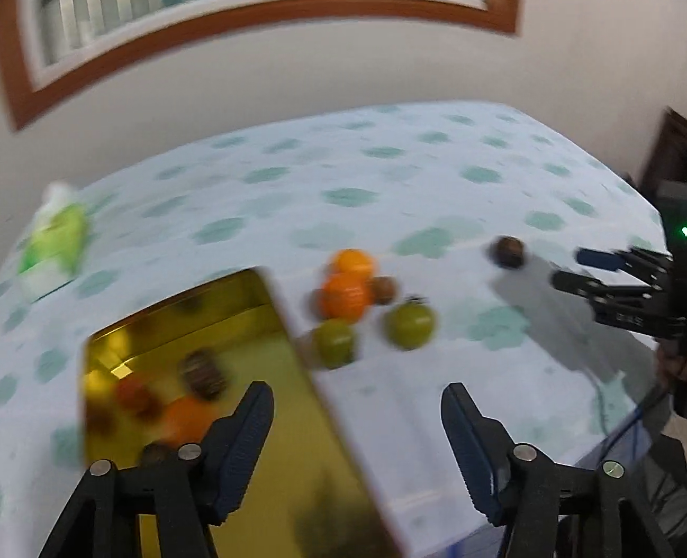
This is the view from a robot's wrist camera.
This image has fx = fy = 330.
The scene depth at the surface at <551, 377> is 22.2 cm.
The scene depth at the surface at <515, 206> is 38.7 cm.
The scene depth at the surface at <543, 51> is 76.7 cm.
The scene depth at the surface at <326, 223> is 36.3 cm.
The scene depth at the surface at <242, 34> is 59.8 cm.
